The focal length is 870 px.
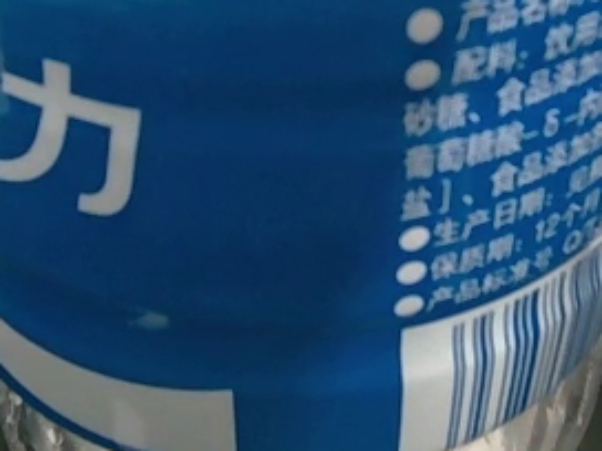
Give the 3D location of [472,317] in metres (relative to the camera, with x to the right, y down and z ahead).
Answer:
(0.011, 0.006, 0.056)

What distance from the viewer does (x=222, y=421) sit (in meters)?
0.054

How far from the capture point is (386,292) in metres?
0.051

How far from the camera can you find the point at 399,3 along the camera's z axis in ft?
0.153

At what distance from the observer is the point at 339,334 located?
52 mm

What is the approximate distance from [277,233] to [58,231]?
1.3 cm

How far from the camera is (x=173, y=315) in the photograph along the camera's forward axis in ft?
0.167

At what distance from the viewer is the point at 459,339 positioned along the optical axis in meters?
0.055

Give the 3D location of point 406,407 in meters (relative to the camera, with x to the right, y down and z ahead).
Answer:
(0.007, 0.011, 0.055)

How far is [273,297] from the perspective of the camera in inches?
1.97

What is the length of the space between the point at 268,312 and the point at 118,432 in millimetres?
14

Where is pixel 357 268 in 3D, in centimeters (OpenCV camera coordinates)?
(0.3, 0.2, 5.0)

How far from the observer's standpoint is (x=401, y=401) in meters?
0.055

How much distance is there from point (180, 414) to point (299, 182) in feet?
0.056

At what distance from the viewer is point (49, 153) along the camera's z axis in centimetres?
4.8
